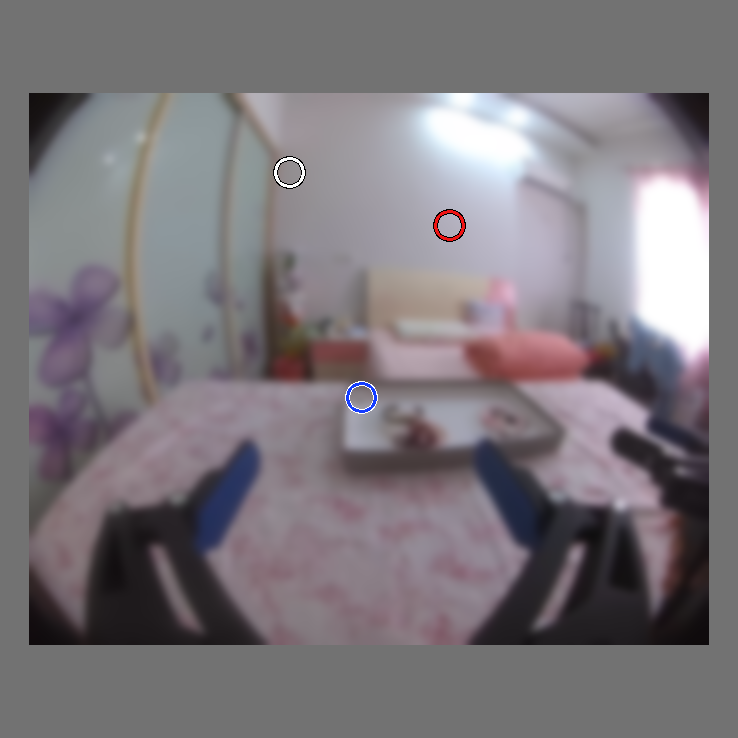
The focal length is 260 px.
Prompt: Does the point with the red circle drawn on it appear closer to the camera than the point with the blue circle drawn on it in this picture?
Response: No.

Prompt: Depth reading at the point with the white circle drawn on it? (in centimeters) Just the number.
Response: 183

